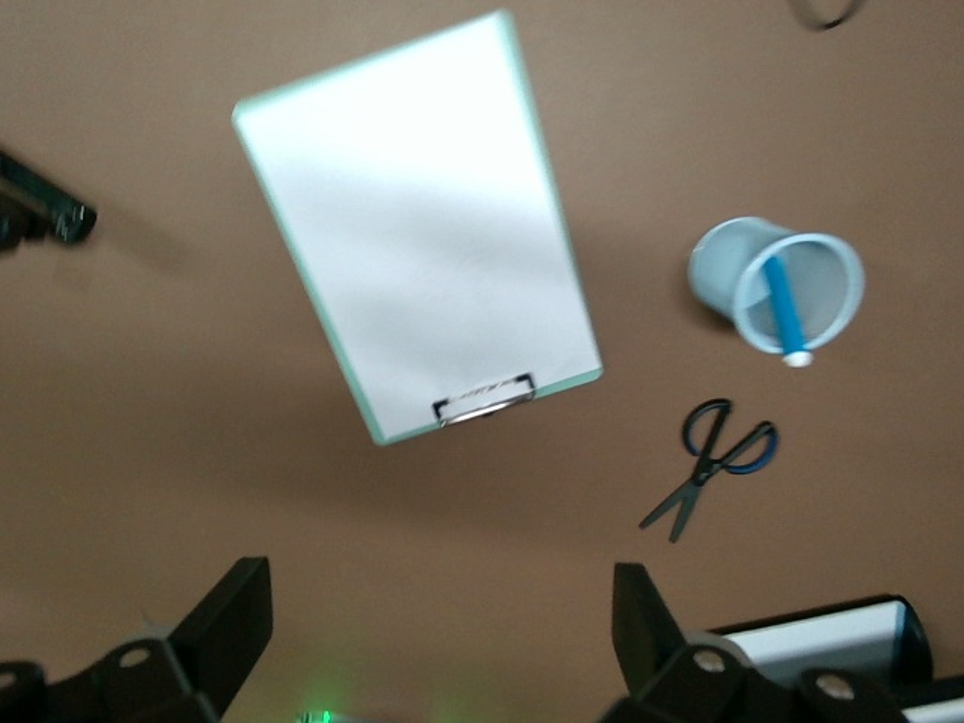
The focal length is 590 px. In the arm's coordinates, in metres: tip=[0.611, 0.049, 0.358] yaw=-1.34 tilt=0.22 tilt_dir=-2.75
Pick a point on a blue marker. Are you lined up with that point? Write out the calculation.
Blue marker: at (785, 309)
Where the gripper would land: (452, 295)
Offset right in the picture ≈ 0.248 m
Offset up in the picture ≈ 0.004 m
Picture right, in the arm's axes = (cos(yaw), sin(yaw)) = (cos(-1.34), sin(-1.34)) = (0.229, -0.973)
Picture up, in the arm's axes = (-sin(yaw), cos(yaw)) = (0.973, 0.229)
Move = offset right × picture right + offset up × picture up = 0.248 × (0.229, -0.973) + 0.004 × (0.973, 0.229) = (0.061, -0.240) m
New position = tip + move = (0.611, 0.049) + (0.061, -0.240) = (0.672, -0.191) m
Length of the move = √(0.061² + (-0.240)²) = 0.248 m
Lined up (within 0.02 m)? 0.248 ≥ 0.02, so no
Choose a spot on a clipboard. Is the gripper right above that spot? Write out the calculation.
Clipboard: at (399, 161)
Where the gripper would land: (452, 295)
Offset right in the picture ≈ -0.039 m
Offset up in the picture ≈ 0.110 m
Picture right, in the arm's axes = (cos(yaw), sin(yaw)) = (cos(-1.34), sin(-1.34)) = (0.229, -0.973)
Picture up, in the arm's axes = (-sin(yaw), cos(yaw)) = (0.973, 0.229)
Move = offset right × picture right + offset up × picture up = -0.039 × (0.229, -0.973) + 0.110 × (0.973, 0.229) = (0.098, 0.063) m
New position = tip + move = (0.611, 0.049) + (0.098, 0.063) = (0.709, 0.112) m
Length of the move = √(0.098² + 0.063²) = 0.117 m
Lined up (within 0.02 m)? 0.117 ≥ 0.02, so no
